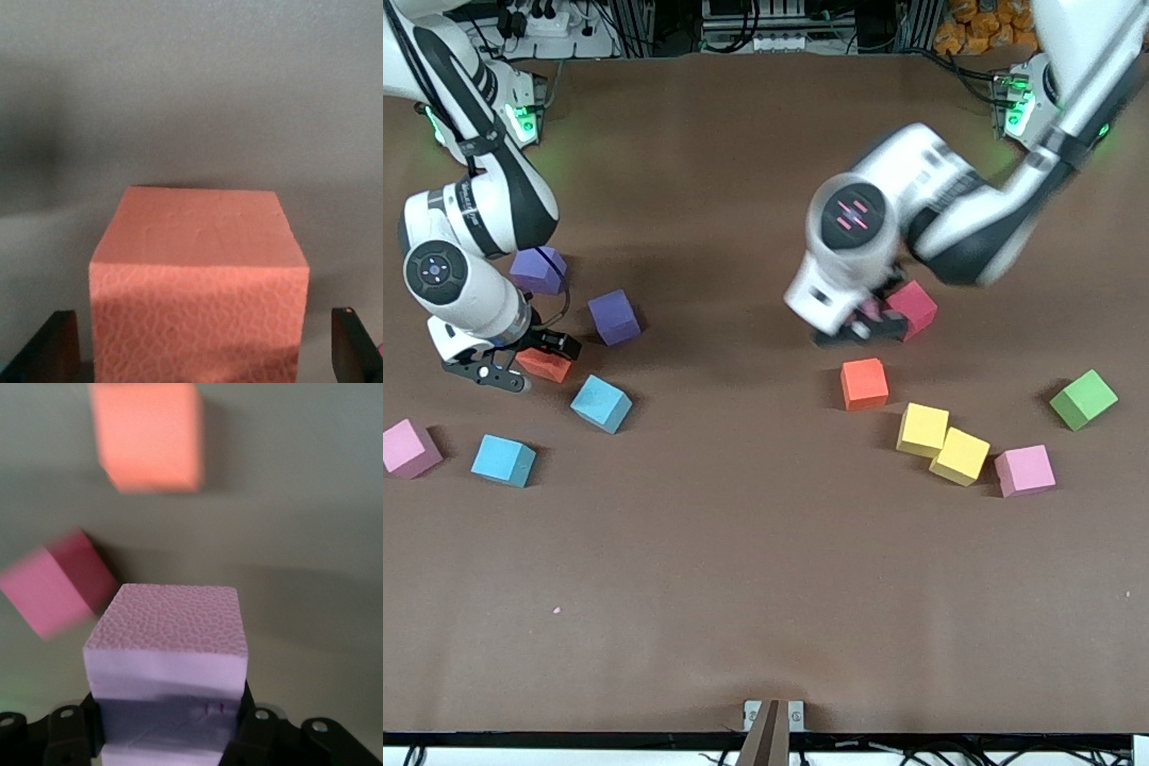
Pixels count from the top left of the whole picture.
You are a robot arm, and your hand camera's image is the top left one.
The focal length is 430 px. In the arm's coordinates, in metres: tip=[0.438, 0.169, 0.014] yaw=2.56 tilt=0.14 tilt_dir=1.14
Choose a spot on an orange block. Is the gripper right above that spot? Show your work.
Orange block: at (196, 317)
Where the gripper would land: (205, 314)
Error right in the image ~ 0.000 m
Error up in the image ~ 0.027 m
Image right, in the arm's axes = (cos(yaw), sin(yaw)) = (cos(2.56), sin(2.56)) = (-0.836, 0.549)
Image up, in the arm's axes = (-sin(yaw), cos(yaw)) = (-0.549, -0.836)
Move = error right * image right + error up * image up = 0.000 * (-0.836, 0.549) + 0.027 * (-0.549, -0.836) = (-0.015, -0.023) m
Target = tip + move = (0.438, 0.169) + (-0.015, -0.023) = (0.423, 0.146) m
Length of the move = sqrt((-0.015)**2 + (-0.023)**2) = 0.027 m
Lined up (within 0.02 m)? 0.027 >= 0.02, so no
